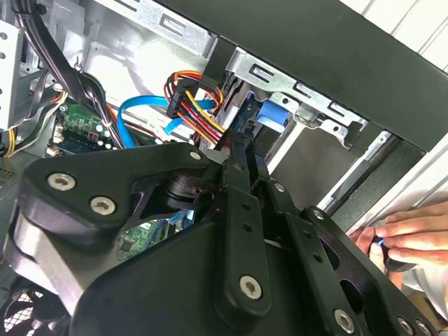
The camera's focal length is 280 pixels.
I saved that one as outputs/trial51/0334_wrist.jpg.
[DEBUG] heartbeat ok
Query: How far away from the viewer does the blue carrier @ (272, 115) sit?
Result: Somewhere near 15.9 cm.
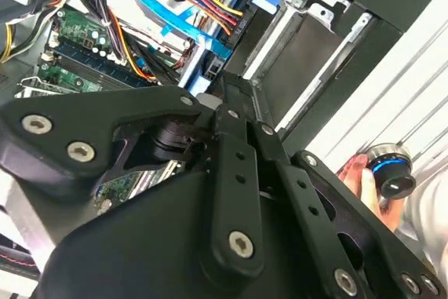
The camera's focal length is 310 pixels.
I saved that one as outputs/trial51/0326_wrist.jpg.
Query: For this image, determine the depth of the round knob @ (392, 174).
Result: Somewhere near 41.1 cm.
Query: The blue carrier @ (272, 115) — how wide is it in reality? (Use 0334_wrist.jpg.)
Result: About 1.6 cm.
